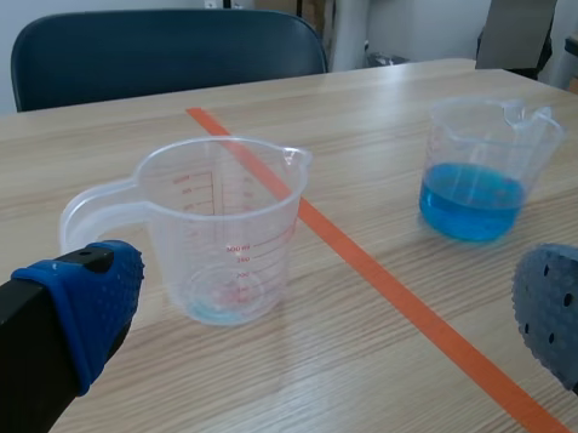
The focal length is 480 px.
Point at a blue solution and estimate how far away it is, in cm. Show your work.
Location: (468, 201)
Edges: (422, 186), (516, 217)
Span in the image = sqrt((516 - 422)**2 + (217 - 186)**2) = 99 px
Actual span ~ 7.4 cm
Distance = focal length * actual span / span in the image = 480 * 7.4 / 99 = 35.9 cm
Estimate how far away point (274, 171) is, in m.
0.28
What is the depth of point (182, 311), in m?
0.29
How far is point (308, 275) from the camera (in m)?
0.33
